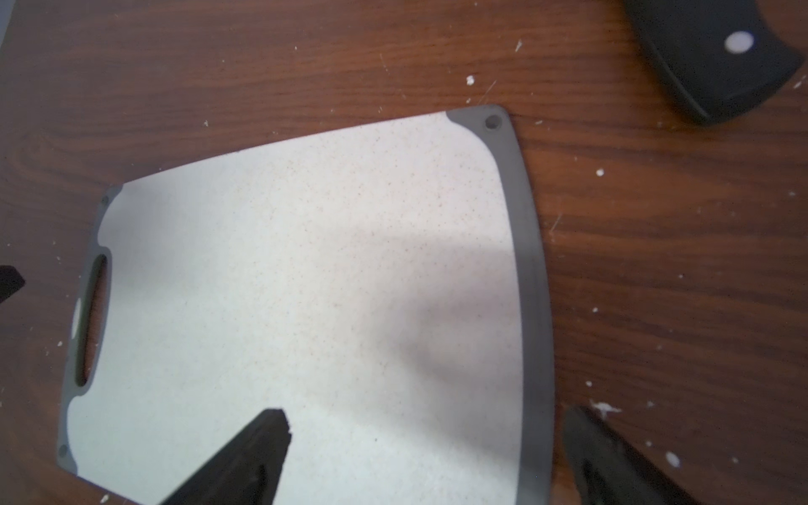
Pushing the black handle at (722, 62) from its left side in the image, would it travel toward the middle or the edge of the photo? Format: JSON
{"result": "the edge"}

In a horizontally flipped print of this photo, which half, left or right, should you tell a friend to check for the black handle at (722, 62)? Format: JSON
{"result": "left"}

